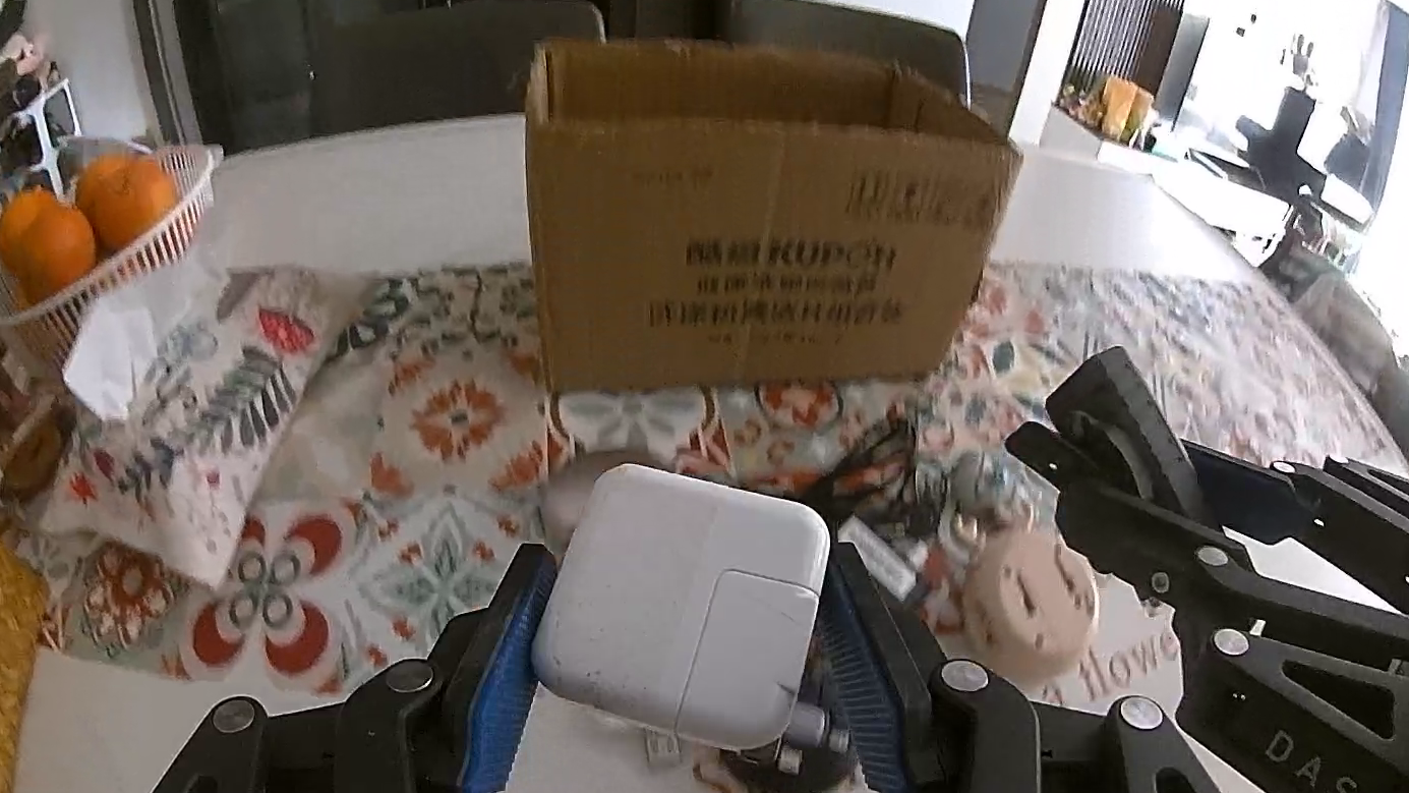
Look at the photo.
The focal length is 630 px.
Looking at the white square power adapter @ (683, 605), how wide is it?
4.2 centimetres.

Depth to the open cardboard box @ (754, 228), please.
26.4 centimetres.

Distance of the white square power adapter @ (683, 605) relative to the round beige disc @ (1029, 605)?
20.0 centimetres.

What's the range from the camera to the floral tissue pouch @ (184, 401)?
22.8 centimetres.

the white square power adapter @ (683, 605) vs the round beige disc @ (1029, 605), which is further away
The round beige disc.

